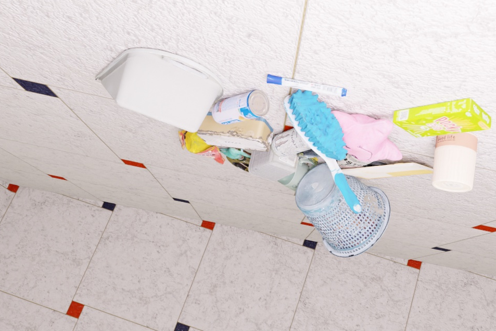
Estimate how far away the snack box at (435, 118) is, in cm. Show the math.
Opposite edges: (394, 123), (486, 113)
Actual size ~ 17.0 cm
Size in pixels = sqrt((486 - 394)**2 + (123 - 113)**2) = 93 px
Focal length ~ 480 px
Depth = focal length * actual size / size in pixels = 480 * 17.0 / 93 = 87.7 cm
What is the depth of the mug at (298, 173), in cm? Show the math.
Opposite edges: (315, 156), (288, 188)
Actual size ~ 11.4 cm
Size in pixels = sqrt((315 - 288)**2 + (188 - 156)**2) = 42 px
Depth = focal length * actual size / size in pixels = 480 * 11.4 / 42 = 130.3 cm
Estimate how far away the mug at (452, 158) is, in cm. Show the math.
Opposite edges: (455, 133), (455, 192)
Actual size ~ 12.0 cm
Size in pixels = 192 - 133 = 59 px
Depth = focal length * actual size / size in pixels = 480 * 12.0 / 59 = 97.6 cm
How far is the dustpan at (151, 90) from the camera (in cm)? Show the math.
Opposite edges: (107, 65), (213, 104)
Actual size ~ 23.1 cm
Size in pixels = sqrt((213 - 107)**2 + (104 - 65)**2) = 113 px
Depth = focal length * actual size / size in pixels = 480 * 23.1 / 113 = 98.1 cm
